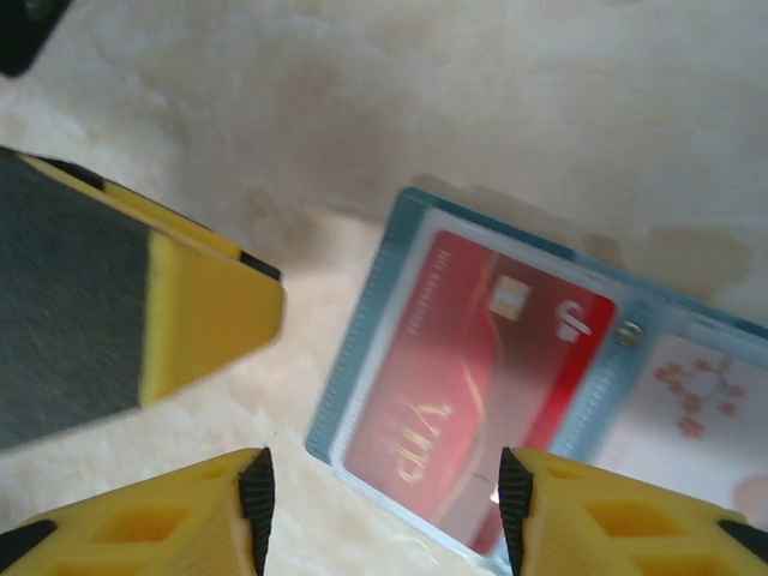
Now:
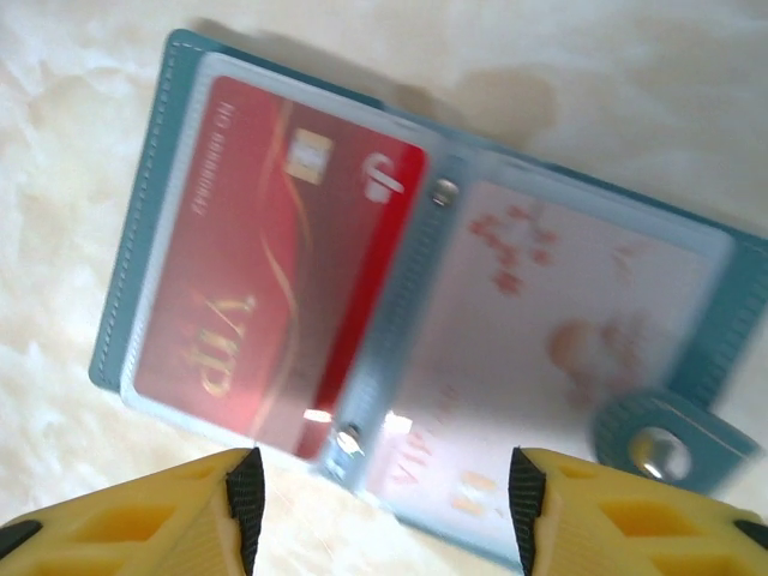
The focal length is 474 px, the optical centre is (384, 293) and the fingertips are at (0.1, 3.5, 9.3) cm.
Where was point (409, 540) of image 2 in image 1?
out of view
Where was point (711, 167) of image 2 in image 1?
out of view
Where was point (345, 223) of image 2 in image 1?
[535, 355]
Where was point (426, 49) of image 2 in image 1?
[618, 206]
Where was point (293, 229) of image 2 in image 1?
[490, 356]
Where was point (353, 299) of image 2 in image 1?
[537, 420]
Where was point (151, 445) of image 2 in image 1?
[342, 510]
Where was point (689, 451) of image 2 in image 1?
out of view
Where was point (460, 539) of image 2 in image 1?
out of view
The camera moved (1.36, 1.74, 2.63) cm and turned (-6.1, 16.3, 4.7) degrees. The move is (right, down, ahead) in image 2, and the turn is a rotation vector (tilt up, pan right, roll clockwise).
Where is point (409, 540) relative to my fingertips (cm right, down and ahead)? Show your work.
Match in image 1: out of view, so can't triangulate
Depth by eye ~ 14.0 cm
Right of the camera = (x - centre x) * depth / focal length = (409 - 384) * 14.0 / 474 = 0.7 cm
Down from the camera = (y - centre y) * depth / focal length = (540 - 293) * 14.0 / 474 = 7.3 cm
From the fingertips = (right, down, depth) - fingertips = (0.7, 7.3, 14.0) - (0.1, 3.5, 9.3) = (0.6, 3.8, 4.7) cm
Is that point where the fingertips would close? no
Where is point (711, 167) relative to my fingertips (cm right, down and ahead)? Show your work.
Match in image 1: out of view, so can't triangulate
Depth by eye ~ 10.8 cm
Right of the camera ~ 7.6 cm
Down from the camera ~ -2.9 cm
From the fingertips = (right, down, depth) - fingertips = (7.6, -2.9, 10.8) - (0.1, 3.5, 9.3) = (7.5, -6.4, 1.5) cm
Is that point where the fingertips would close? no
